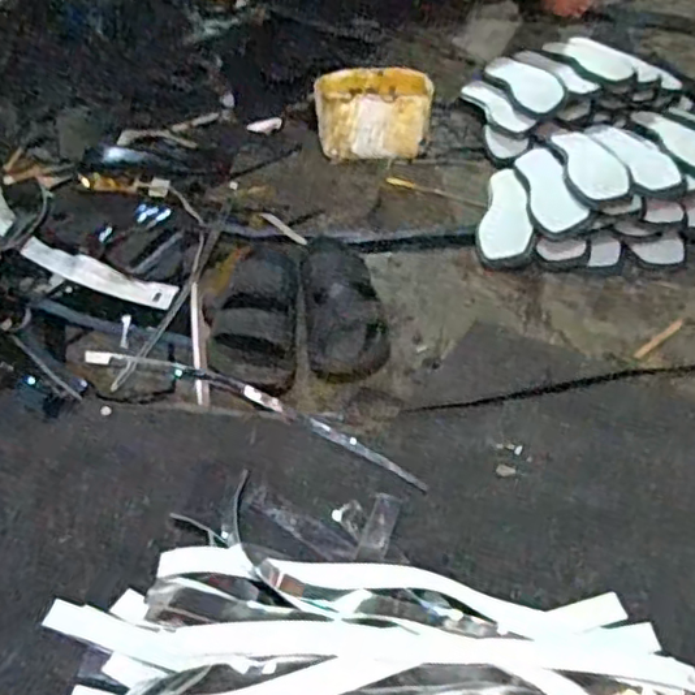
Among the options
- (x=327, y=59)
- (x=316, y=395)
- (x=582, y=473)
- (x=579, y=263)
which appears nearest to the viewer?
(x=582, y=473)

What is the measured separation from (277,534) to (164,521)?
0.122 m

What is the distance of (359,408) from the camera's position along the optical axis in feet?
2.946

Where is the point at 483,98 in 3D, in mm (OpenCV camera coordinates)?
(254, -465, 1379)

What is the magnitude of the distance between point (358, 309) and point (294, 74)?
702mm

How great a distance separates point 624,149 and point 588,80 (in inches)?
8.37

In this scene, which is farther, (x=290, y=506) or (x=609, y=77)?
(x=609, y=77)

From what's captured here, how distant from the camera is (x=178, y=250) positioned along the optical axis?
1.108 metres

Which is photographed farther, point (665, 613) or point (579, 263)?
point (579, 263)

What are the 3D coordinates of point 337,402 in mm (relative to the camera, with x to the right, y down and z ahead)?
(-12, 68, 903)

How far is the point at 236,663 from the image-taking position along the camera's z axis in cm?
63.3

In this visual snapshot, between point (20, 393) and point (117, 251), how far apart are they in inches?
11.79

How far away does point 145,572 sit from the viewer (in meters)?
0.730

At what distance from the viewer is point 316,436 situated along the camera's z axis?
32.74 inches

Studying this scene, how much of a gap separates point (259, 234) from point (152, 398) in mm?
354

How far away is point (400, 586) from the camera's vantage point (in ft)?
2.310

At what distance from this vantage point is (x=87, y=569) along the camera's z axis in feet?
2.420

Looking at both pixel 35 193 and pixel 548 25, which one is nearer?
pixel 35 193

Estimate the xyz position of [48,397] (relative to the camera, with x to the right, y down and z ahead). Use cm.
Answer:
(-35.9, 6.0, 88.9)

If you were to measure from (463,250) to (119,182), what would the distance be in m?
0.592

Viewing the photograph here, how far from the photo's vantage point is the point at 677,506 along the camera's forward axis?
0.774m

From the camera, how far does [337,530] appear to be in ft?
2.478

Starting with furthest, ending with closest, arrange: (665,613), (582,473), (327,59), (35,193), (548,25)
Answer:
(548,25) > (327,59) > (35,193) > (582,473) > (665,613)
